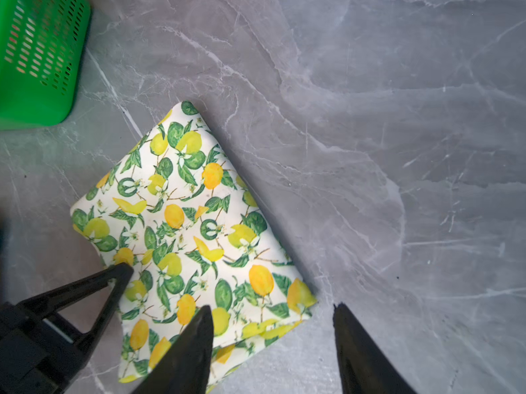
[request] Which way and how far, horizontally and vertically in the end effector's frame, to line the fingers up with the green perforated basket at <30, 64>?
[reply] Left by 29.4 cm and up by 9.4 cm.
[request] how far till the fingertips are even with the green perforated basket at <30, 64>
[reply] 23.8 cm.
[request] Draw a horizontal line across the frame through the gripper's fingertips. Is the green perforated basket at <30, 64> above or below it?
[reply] Above.
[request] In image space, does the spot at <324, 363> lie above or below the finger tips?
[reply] Below.
